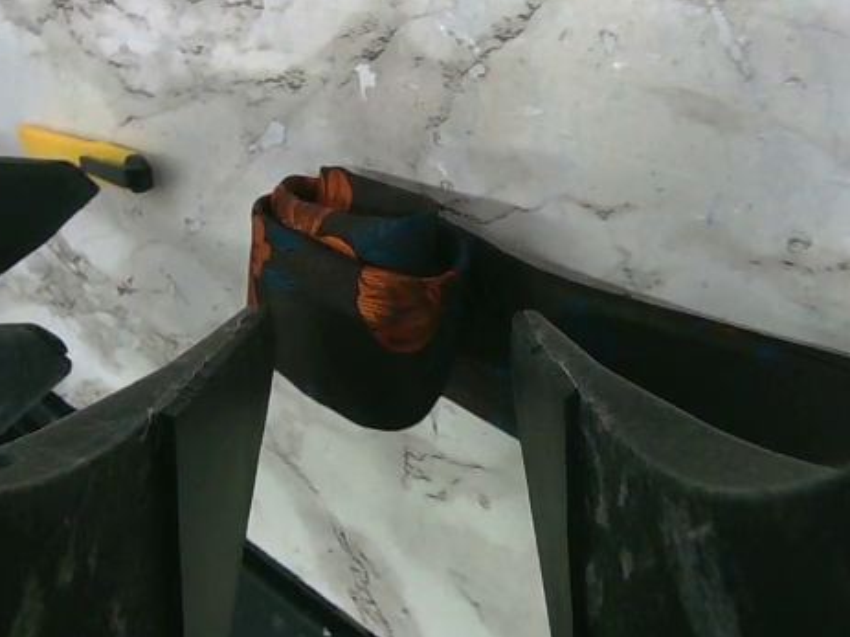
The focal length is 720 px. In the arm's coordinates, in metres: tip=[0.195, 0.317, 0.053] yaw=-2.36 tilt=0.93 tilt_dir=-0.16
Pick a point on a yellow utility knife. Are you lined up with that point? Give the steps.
Yellow utility knife: at (103, 160)
Where the gripper would land, going straight down: (388, 329)
Error right in the image ≈ -0.154 m
Error up in the image ≈ 0.031 m
Image right, in the arm's axes = (cos(yaw), sin(yaw)) = (cos(-2.36), sin(-2.36)) = (-0.710, -0.704)
Image up, in the arm's axes = (-sin(yaw), cos(yaw)) = (0.704, -0.710)
Move = error right × image right + error up × image up = -0.154 × (-0.710, -0.704) + 0.031 × (0.704, -0.710) = (0.131, 0.086) m
New position = tip + move = (0.195, 0.317) + (0.131, 0.086) = (0.326, 0.403) m
Distance to move = √(0.131² + 0.086²) = 0.157 m
Lined up (within 0.02 m)? 0.157 ≥ 0.02, so no
